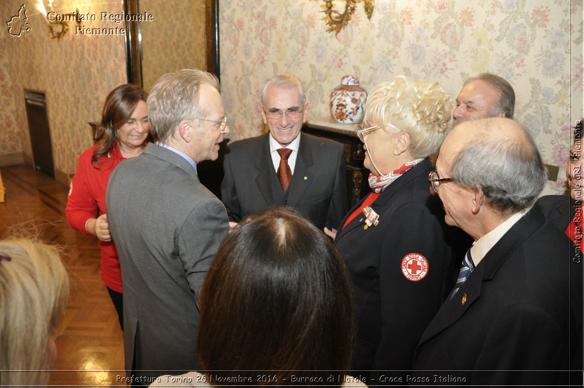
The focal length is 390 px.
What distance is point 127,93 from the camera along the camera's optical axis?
2436 mm

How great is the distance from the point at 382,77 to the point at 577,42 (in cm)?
144

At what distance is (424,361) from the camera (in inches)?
54.5

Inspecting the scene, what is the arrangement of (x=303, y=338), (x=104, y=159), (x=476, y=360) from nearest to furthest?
(x=303, y=338), (x=476, y=360), (x=104, y=159)

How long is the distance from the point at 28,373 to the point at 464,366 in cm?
117

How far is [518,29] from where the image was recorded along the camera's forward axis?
267cm

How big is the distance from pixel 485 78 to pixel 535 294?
2.03m

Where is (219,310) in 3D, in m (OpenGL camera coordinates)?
(-0.15, -0.25, -0.83)

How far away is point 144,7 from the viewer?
4754 millimetres

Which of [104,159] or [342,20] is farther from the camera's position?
[342,20]

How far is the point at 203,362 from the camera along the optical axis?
866mm

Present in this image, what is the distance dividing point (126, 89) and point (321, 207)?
1431mm

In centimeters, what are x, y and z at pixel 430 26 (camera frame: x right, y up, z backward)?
(111, 133, -312)

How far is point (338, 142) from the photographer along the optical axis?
2.88m

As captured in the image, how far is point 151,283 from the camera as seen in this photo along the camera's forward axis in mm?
1497

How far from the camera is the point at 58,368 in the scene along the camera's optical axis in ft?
9.52

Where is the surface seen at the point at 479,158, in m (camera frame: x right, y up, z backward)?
(0.59, 0.11, -1.23)

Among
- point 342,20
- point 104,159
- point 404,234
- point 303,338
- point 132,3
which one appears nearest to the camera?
point 303,338

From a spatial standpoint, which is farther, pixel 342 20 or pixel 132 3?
pixel 132 3

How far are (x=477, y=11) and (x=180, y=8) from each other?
3.50 meters

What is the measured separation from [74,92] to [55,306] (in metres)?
6.52

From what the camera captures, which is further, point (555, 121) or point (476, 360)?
point (555, 121)

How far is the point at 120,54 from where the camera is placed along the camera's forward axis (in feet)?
17.0
